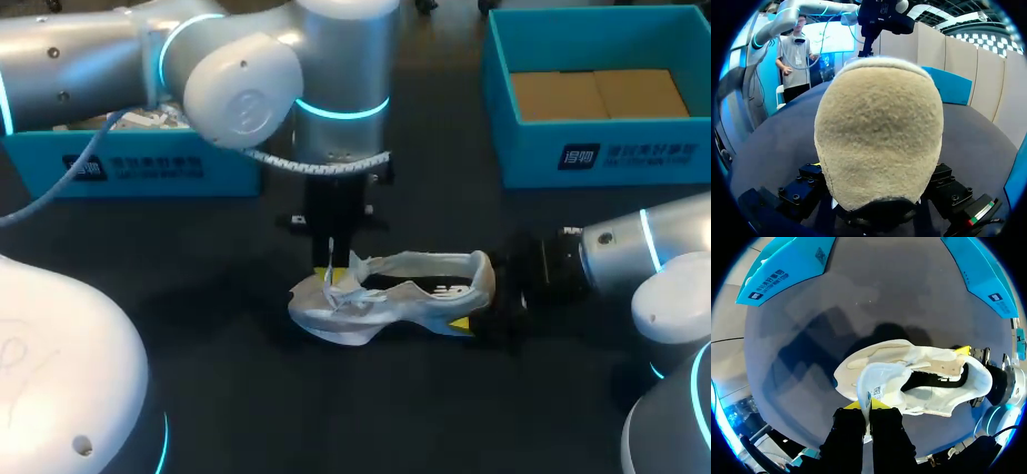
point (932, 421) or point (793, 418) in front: point (932, 421)
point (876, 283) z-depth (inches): 7.0
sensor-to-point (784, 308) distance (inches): 7.9
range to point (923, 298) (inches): 6.8
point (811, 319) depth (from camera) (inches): 7.9
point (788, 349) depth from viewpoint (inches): 8.5
